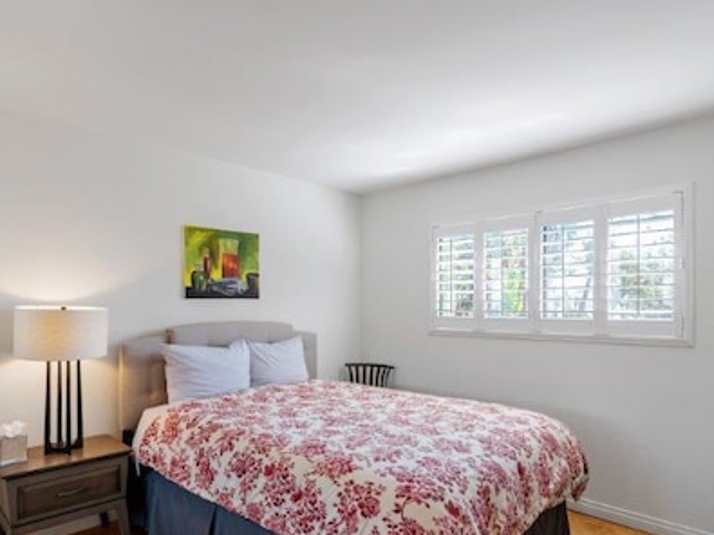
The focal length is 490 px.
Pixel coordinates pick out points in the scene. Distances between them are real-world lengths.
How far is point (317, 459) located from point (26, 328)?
1728 mm

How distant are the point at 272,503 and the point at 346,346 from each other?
8.95 feet

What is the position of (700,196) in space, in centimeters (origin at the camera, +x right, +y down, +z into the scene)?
(200, -40, 290)

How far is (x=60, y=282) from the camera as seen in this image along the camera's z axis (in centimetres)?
299

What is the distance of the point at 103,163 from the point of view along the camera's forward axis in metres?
3.22

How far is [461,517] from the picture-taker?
65.9 inches

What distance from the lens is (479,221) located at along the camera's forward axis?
154 inches

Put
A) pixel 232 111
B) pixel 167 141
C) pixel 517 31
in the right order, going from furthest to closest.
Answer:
pixel 167 141 > pixel 232 111 > pixel 517 31

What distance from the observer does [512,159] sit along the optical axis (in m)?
3.70

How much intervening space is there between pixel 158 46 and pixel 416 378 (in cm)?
317

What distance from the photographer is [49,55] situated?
223cm

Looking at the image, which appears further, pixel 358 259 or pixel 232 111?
pixel 358 259

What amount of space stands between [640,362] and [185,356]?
114 inches

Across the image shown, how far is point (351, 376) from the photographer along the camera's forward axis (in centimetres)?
458

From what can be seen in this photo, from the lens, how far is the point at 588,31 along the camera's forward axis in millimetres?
2052

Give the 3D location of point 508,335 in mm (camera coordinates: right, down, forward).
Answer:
(1147, 523, 3668)

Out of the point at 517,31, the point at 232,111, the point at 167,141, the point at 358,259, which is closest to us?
the point at 517,31

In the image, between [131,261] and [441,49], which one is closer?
[441,49]

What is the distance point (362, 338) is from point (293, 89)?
280 cm

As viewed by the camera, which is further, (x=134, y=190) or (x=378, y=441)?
(x=134, y=190)

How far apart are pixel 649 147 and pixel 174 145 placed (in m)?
3.11

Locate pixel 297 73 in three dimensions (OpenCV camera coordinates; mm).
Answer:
(-284, -912, 2395)

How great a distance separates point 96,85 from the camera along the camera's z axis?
2.53 m
